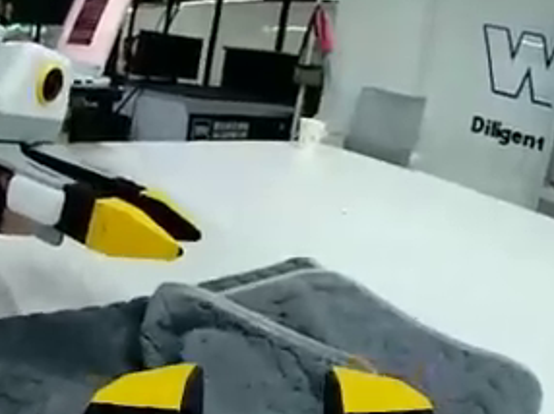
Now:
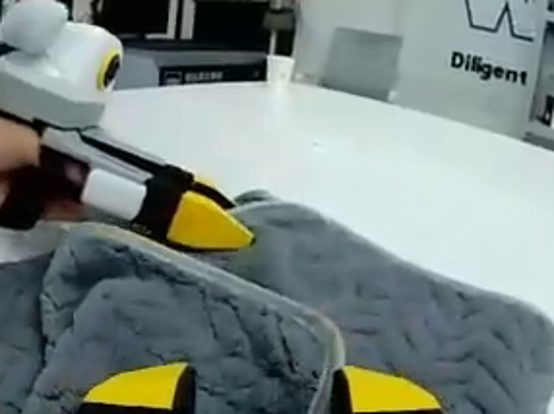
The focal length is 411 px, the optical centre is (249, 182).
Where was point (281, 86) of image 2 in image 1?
[310, 147]
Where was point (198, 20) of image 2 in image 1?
[227, 68]
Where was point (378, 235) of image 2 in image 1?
[400, 300]
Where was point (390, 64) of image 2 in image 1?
[412, 126]
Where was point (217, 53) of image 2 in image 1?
[245, 103]
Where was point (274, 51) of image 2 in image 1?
[301, 106]
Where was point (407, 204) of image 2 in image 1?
[425, 273]
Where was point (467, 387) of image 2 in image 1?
out of view
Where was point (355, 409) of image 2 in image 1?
on the gripper
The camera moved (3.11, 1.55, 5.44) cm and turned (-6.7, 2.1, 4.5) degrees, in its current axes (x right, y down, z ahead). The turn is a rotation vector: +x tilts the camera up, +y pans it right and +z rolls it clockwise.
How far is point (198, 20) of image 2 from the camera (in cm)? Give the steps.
Same point in image 1: (227, 68)
Lens distortion: too large to triangulate
Depth by eye ≈ 388.9 cm
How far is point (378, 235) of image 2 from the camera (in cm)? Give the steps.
Same point in image 1: (400, 300)
Lens distortion: too large to triangulate
Depth by eye ≈ 31.3 cm
